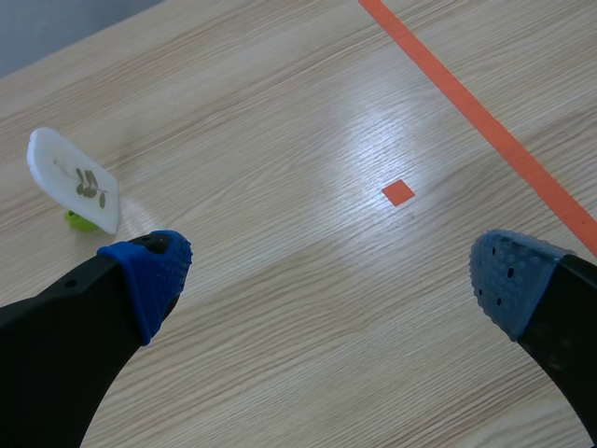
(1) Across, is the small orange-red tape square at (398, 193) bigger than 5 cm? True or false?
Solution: False
